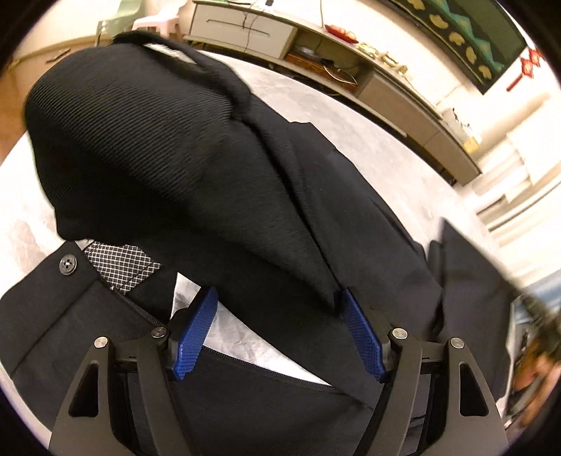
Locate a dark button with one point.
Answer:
(67, 263)

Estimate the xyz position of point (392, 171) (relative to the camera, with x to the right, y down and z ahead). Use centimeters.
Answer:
(15.5, -8.2, 25.6)

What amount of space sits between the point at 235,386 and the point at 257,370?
0.017m

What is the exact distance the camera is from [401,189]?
24.7 centimetres

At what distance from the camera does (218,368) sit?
4.03 inches

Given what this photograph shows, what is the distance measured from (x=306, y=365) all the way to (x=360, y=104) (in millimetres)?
1381

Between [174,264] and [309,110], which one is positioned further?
[309,110]

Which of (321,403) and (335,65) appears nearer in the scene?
(321,403)

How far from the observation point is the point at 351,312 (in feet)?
0.333

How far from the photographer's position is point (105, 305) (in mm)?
91

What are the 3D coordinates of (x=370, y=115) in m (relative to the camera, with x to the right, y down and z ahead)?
(0.601, -0.755, 1.171)

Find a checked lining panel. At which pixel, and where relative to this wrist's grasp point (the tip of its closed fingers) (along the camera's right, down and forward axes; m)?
(123, 263), offset (-0.094, -0.016, -0.023)

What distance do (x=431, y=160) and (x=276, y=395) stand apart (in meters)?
1.722

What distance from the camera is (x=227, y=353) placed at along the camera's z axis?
0.108 m

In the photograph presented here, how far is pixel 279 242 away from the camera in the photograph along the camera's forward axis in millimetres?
109

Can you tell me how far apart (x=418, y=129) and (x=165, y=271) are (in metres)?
1.538

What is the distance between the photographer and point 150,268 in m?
0.112

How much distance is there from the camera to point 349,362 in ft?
0.411

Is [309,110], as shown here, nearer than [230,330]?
No
